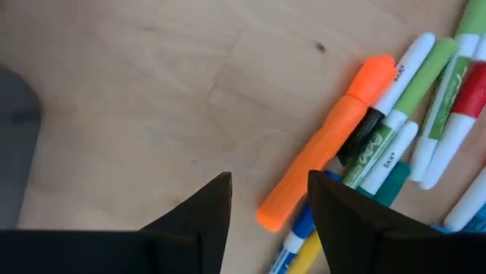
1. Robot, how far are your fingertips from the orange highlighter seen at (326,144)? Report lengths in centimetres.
about 6cm
